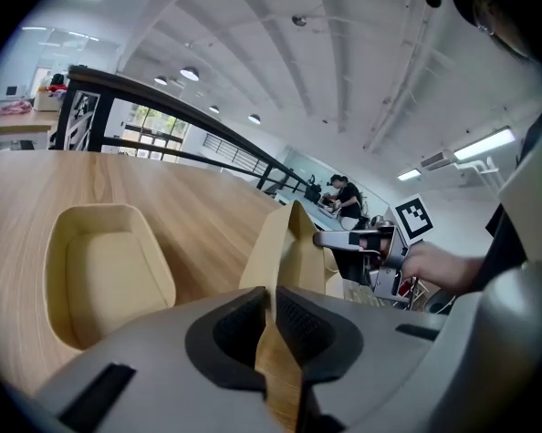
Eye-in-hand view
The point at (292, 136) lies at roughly 528.5 centimetres from the camera.
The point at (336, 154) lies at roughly 481.6 centimetres from the camera.
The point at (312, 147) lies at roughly 510.9 centimetres from the camera.
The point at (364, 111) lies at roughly 283.0 centimetres from the camera.
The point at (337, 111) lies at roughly 335.1 centimetres from the camera.
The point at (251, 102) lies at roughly 518.9 centimetres from the camera.
